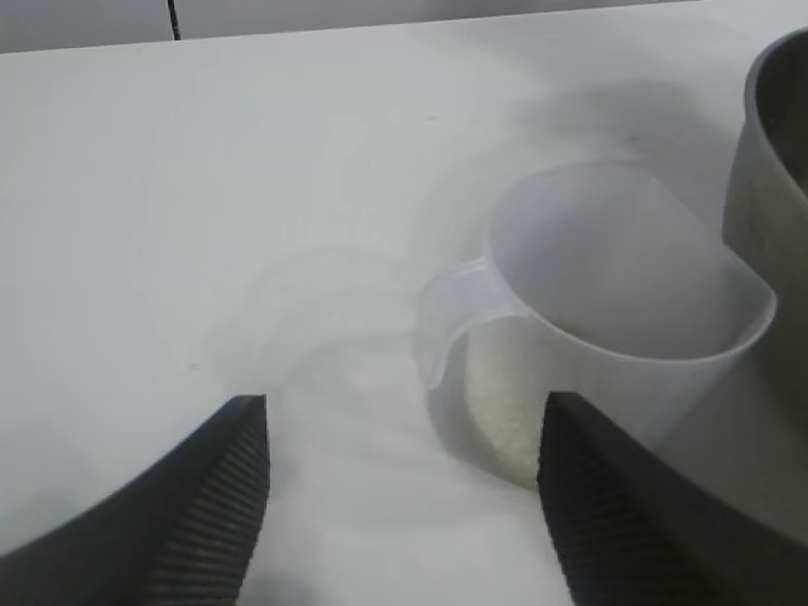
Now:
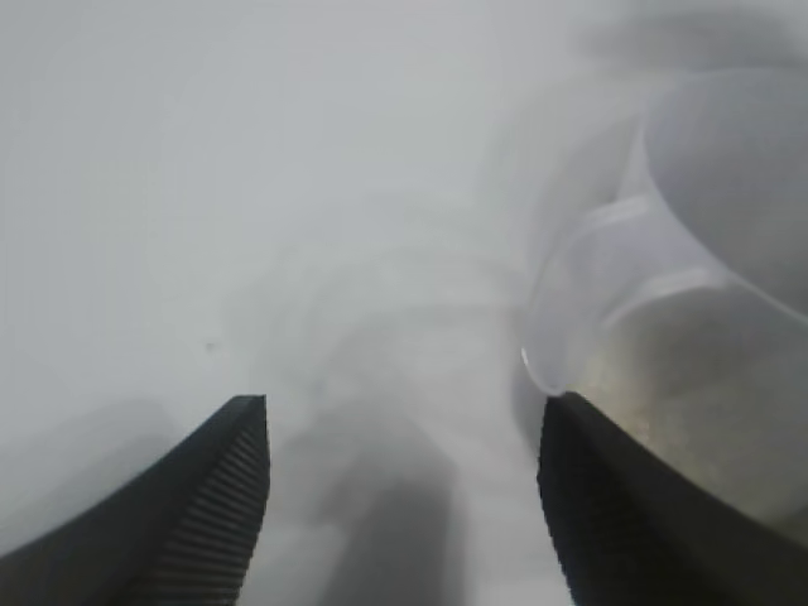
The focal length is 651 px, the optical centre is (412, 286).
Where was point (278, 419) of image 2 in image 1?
hidden
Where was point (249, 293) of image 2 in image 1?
[224, 325]
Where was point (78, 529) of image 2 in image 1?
on the gripper
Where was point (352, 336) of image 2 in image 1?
[307, 357]
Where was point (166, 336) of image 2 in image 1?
[157, 360]
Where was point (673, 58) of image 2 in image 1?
[585, 119]
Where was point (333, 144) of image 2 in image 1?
[296, 199]
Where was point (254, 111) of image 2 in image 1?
[230, 172]
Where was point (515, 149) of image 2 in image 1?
[447, 201]
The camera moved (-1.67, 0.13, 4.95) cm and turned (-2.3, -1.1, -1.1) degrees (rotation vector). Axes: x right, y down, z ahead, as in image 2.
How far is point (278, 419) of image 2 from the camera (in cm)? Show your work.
Same point in image 1: hidden, so can't triangulate
Estimated depth ≈ 16.7 cm
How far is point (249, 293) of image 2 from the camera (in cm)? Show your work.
Same point in image 1: (224, 325)
Lens distortion: small
With the camera's turn undone = (224, 325) rotated by (2.3, 1.1, 1.1) degrees = (237, 295)
Parallax in x = 237 − 249 = -12 px
Pixels from centre = 237 − 412 = -175 px
Depth = (focal length × move right − pixels from centre × move ahead) ÷ parallax = (651 × (-1.67) − (-175) × 4.95) ÷ (-12) = (-1087.17 − (-866.25)) ÷ (-12) = -220.92 ÷ (-12) = 18.4 cm
